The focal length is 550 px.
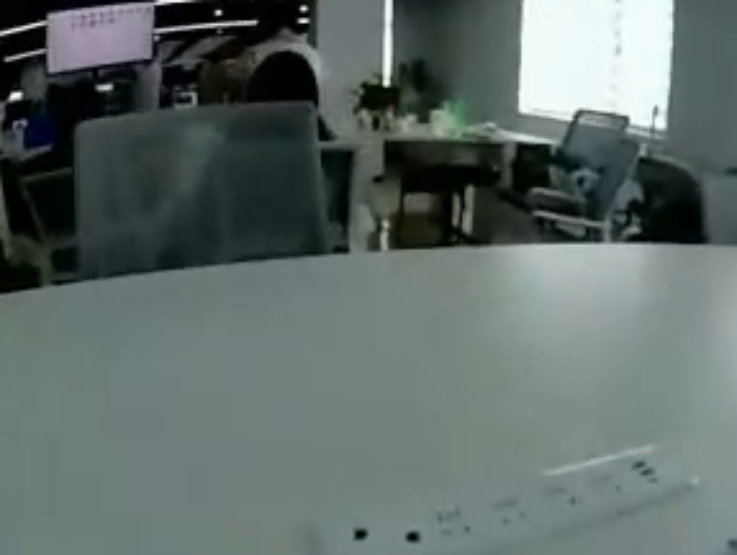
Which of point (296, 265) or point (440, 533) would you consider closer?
point (440, 533)

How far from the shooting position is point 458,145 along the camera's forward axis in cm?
298.2

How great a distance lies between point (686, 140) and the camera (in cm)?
259.1

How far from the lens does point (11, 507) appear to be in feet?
1.150

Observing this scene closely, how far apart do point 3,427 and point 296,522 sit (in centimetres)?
34.6

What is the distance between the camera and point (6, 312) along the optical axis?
74.8 centimetres

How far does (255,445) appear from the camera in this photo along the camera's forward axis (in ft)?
1.403

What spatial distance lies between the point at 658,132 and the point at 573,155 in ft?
2.353

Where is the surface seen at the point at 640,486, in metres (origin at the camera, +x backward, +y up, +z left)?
(-0.347, -0.151, -0.201)

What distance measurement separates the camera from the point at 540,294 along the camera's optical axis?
686mm

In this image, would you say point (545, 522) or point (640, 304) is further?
point (640, 304)

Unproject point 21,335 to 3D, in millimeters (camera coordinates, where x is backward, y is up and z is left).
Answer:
(-663, -65, 494)

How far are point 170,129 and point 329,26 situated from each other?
14.563 ft

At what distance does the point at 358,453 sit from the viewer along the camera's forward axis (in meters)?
0.412

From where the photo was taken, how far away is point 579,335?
0.576m

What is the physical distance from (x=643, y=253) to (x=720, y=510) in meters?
0.598

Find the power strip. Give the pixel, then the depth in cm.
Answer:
(514,504), 34.7 cm

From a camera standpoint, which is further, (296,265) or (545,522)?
(296,265)
